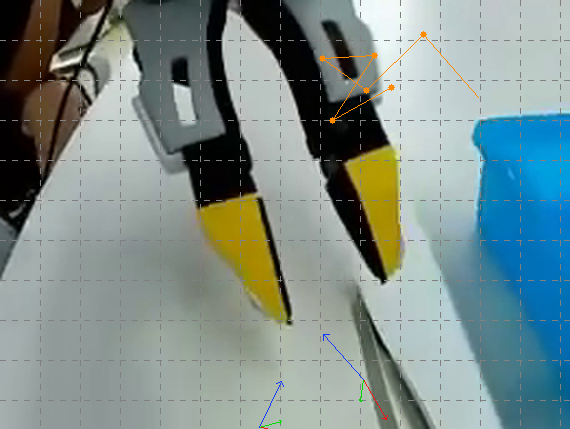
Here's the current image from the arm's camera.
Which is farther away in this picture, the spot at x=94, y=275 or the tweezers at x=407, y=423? spot at x=94, y=275
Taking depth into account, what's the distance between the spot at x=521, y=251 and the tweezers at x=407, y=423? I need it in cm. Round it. 8
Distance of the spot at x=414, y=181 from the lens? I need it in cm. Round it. 24
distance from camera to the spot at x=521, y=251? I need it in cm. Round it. 16
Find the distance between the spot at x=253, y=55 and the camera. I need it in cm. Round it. 44
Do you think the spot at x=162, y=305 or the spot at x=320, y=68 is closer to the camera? spot at x=320, y=68
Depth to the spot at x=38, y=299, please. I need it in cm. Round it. 23
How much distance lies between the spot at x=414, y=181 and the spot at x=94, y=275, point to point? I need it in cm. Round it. 18
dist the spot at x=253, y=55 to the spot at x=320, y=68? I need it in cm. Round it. 30
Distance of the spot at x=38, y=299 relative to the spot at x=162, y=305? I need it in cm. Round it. 8
